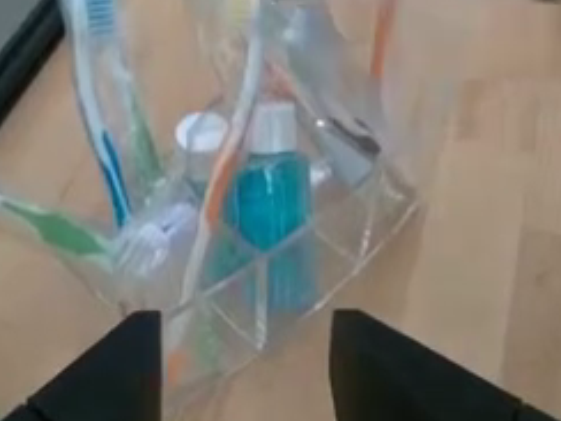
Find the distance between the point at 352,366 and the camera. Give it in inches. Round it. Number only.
4
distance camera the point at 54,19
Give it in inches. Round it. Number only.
19
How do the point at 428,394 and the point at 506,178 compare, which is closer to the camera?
point at 428,394
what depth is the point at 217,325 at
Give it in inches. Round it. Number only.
13
